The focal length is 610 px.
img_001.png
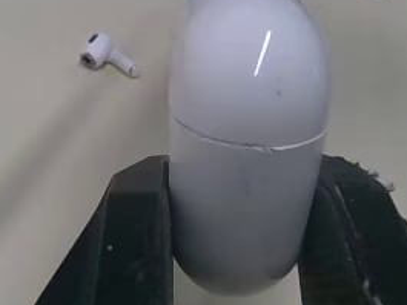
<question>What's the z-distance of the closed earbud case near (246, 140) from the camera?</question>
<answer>7.0 centimetres.</answer>
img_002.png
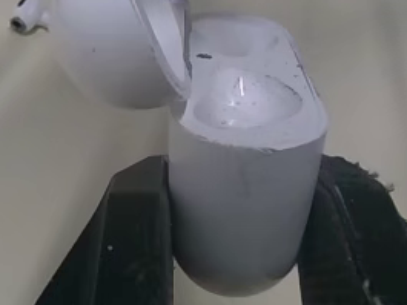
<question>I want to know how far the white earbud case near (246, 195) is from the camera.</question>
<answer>7.4 centimetres.</answer>
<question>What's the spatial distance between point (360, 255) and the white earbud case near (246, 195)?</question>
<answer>1.5 centimetres.</answer>
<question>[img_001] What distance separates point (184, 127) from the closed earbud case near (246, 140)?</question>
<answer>0.9 centimetres.</answer>
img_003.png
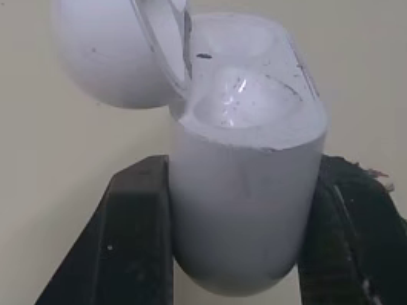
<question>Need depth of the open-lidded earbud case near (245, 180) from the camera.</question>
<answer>7.3 centimetres.</answer>
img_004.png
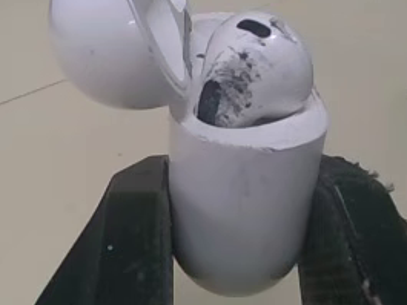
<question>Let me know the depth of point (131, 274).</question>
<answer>6.5 centimetres.</answer>
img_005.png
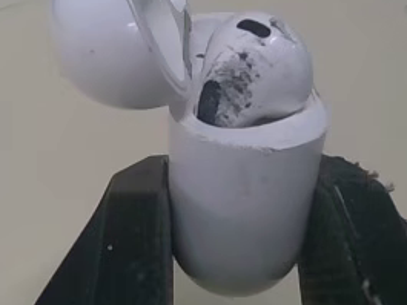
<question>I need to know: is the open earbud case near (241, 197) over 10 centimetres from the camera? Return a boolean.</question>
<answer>False</answer>
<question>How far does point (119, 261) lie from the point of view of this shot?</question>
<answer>6.7 centimetres.</answer>
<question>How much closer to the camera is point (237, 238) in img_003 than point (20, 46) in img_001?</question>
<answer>19.9 centimetres.</answer>
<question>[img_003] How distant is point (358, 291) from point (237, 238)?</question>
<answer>1.8 centimetres.</answer>
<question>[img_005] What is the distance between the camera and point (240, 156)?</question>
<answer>7.1 centimetres.</answer>
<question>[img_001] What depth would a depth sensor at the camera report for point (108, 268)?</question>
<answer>6.7 centimetres.</answer>
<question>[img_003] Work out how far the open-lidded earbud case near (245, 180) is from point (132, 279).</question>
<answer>1.8 centimetres.</answer>
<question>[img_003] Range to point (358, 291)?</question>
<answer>6.5 centimetres.</answer>
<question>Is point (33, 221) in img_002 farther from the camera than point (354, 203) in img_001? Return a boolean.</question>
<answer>True</answer>
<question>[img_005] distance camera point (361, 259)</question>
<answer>6.7 centimetres.</answer>
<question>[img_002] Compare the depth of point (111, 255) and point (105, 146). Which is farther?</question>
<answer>Point (105, 146).</answer>
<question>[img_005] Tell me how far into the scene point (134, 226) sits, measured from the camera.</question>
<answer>7.1 centimetres.</answer>
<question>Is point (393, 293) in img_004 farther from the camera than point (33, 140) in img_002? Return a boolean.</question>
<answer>False</answer>
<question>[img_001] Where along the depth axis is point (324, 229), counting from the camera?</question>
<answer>7.6 centimetres.</answer>
